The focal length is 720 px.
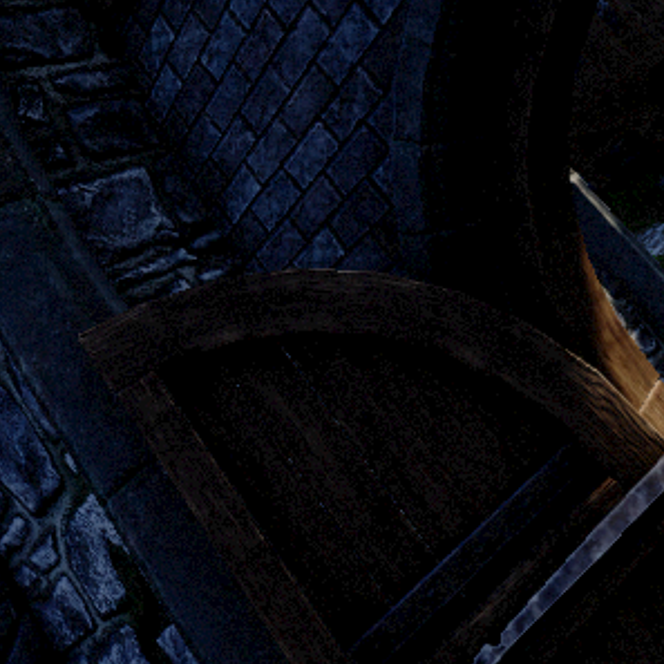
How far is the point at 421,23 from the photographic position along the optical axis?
2197 mm

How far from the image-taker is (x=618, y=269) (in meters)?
5.40

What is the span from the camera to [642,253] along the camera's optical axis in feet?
17.9

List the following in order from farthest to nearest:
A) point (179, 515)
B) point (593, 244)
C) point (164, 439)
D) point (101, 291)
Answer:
1. point (593, 244)
2. point (101, 291)
3. point (179, 515)
4. point (164, 439)

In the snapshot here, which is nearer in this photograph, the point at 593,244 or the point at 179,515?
the point at 179,515

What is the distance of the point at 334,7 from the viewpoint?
268cm

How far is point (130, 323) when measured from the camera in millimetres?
2309

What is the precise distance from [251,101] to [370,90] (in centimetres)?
68

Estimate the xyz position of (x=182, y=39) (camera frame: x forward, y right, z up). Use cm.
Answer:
(327, -73, 143)

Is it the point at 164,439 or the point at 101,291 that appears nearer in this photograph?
the point at 164,439

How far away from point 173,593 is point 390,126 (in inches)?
74.3

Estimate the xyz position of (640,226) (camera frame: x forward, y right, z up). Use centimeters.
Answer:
(1789, 773, 274)

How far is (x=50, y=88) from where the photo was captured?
326 centimetres

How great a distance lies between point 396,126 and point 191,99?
1420mm

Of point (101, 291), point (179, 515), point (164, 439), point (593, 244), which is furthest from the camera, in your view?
point (593, 244)

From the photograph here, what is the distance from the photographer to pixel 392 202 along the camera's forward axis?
291 cm

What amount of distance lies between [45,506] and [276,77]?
8.13 feet

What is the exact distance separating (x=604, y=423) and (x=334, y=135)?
151 centimetres

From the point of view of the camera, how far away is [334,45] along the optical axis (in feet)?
9.04

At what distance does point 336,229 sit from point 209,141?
2.78 feet

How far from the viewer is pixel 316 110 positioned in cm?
295

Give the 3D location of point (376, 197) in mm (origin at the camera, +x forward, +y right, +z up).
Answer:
(2956, 188, 577)
